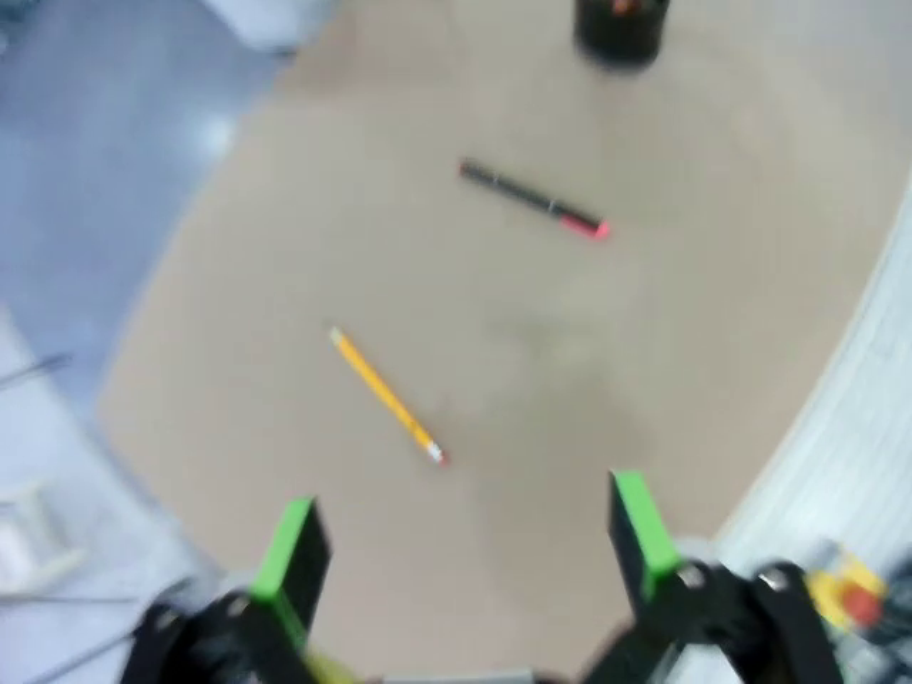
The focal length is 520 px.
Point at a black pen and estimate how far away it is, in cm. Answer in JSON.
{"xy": [535, 198], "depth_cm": 40.7}
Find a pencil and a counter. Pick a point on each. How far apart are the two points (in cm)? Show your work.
Pencil: at (386, 395), depth ≈ 43.3 cm
Counter: at (684, 328), depth ≈ 39.1 cm
Gap in the image plane ≈ 24.9 cm
Depth gap = 43.3 − 39.1 = 4.2 cm
Total distance = √(gap in the image plane² + depth gap²) = √(24.9² + 4.2²) = 25.3 cm
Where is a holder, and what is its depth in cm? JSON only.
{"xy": [622, 29], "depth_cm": 33.7}
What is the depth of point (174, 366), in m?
0.49
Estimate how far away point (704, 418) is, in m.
0.39
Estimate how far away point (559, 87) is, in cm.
41.2
